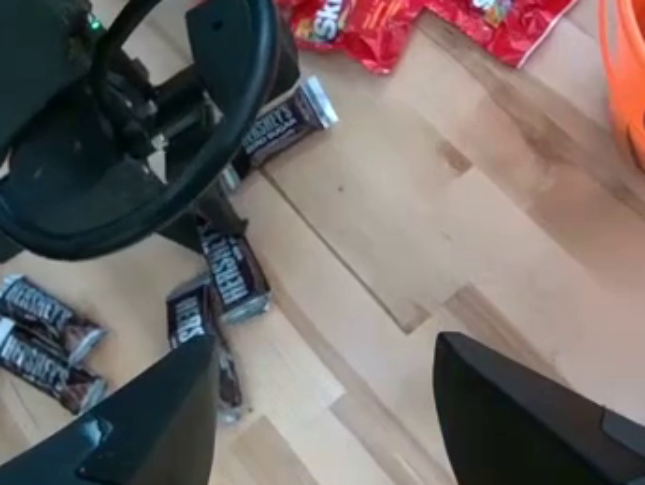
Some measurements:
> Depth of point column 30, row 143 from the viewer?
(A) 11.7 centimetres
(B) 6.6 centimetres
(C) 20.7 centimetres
(C) 20.7 centimetres
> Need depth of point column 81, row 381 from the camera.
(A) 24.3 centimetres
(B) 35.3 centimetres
(B) 35.3 centimetres
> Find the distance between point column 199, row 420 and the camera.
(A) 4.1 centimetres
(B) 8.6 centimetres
(B) 8.6 centimetres
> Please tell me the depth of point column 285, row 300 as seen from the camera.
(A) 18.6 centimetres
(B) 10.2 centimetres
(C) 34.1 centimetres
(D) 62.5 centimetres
(C) 34.1 centimetres
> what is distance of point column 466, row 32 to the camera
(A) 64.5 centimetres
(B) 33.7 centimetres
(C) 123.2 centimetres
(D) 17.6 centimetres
(B) 33.7 centimetres
